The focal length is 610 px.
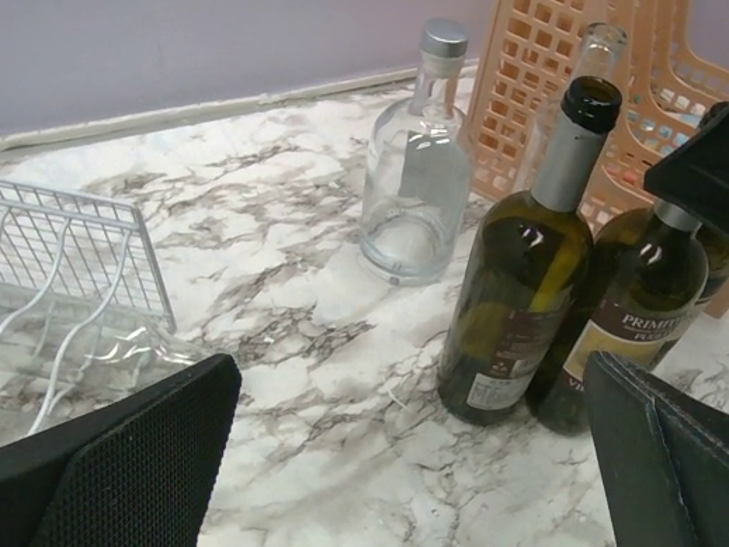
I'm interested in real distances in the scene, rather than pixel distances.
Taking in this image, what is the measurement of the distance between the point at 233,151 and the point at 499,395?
0.407 meters

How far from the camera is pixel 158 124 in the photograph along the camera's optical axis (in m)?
0.703

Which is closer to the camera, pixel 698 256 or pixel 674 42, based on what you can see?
pixel 698 256

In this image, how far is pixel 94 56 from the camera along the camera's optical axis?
0.649 metres

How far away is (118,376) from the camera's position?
497mm

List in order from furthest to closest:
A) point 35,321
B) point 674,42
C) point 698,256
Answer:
point 674,42 → point 35,321 → point 698,256

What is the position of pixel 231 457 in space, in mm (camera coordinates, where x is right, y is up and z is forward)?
(-97, -136, 460)

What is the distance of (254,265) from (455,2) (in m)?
0.449

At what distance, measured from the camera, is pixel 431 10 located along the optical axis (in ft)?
2.534

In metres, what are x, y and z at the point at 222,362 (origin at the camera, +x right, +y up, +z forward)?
(-0.032, -0.021, 0.146)

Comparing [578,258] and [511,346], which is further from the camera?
[511,346]

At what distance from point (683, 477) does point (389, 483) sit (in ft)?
1.268

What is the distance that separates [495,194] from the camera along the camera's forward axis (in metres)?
0.654

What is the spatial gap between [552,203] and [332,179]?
37.2 centimetres

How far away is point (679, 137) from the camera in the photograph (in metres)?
0.652

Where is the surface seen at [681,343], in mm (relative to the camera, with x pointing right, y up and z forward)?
(306, -68, 553)

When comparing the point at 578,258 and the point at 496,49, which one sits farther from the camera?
the point at 496,49

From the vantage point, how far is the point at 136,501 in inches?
4.05

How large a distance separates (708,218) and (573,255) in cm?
7.7

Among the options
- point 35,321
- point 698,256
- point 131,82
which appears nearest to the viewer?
point 698,256

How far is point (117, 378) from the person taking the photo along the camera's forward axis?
49.6 centimetres

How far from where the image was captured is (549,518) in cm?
44.0

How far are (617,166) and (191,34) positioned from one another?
47.5 cm
